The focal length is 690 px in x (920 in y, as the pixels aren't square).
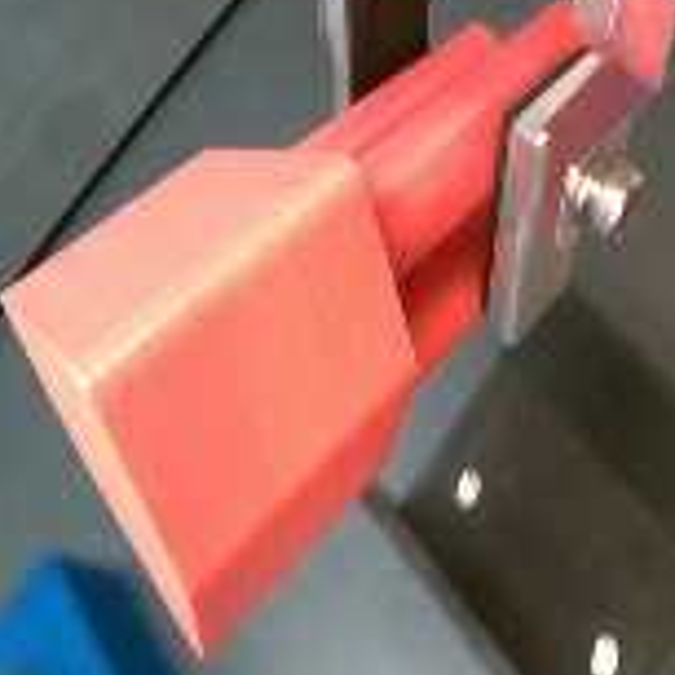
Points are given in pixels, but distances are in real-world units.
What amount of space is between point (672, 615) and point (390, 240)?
20.6cm

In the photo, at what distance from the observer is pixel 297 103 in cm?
40.4

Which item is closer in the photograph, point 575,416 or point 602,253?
point 575,416

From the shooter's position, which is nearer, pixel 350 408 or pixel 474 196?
pixel 350 408

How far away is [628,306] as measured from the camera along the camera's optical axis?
30.4cm

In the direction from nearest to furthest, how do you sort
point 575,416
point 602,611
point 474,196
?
point 474,196 → point 602,611 → point 575,416

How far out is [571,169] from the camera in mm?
120

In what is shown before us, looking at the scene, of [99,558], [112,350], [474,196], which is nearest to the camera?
[112,350]

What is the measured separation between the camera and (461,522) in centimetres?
29.7

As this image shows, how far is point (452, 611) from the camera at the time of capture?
0.240m

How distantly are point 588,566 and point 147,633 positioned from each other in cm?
20.7

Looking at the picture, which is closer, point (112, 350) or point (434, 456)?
point (112, 350)

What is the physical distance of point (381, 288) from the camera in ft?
0.346

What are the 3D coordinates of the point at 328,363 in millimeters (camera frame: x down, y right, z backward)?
(3, -1, -102)

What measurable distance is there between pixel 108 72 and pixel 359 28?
31.7 centimetres

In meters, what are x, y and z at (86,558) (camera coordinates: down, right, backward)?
(0.086, -0.130, -0.368)

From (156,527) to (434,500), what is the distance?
0.748ft

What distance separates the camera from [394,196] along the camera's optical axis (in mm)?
120

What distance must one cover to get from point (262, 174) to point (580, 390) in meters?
0.212

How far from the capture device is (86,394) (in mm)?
82

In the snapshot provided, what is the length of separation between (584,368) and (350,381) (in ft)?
0.659

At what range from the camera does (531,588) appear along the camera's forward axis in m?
0.279

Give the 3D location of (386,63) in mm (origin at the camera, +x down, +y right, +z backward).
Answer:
(-47, 11, -158)
